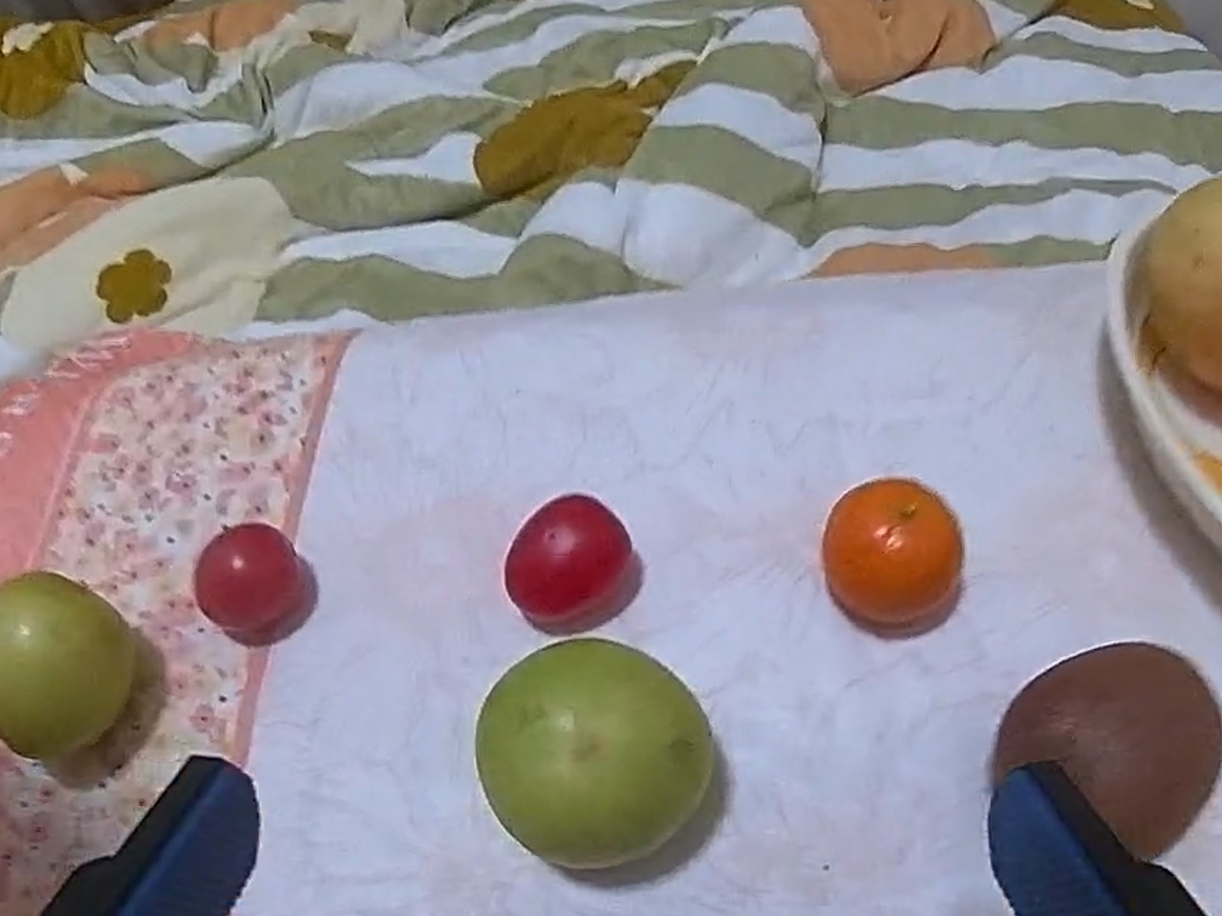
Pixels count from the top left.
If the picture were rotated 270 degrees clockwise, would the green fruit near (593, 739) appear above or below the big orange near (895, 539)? below
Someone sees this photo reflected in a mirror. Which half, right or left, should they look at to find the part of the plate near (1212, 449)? left
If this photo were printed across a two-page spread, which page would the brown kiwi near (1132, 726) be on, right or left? right
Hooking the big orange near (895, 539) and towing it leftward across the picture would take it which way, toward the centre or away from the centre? toward the centre
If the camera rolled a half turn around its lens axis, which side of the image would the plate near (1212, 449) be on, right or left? left
